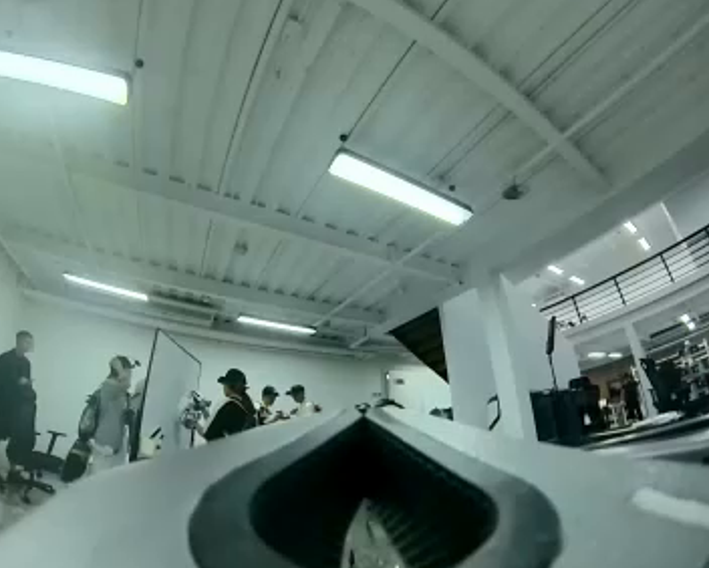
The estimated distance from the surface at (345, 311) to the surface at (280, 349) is 1.43 m.
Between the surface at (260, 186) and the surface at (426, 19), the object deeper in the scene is the surface at (260, 186).
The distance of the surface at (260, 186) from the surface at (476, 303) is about 2.88 m.
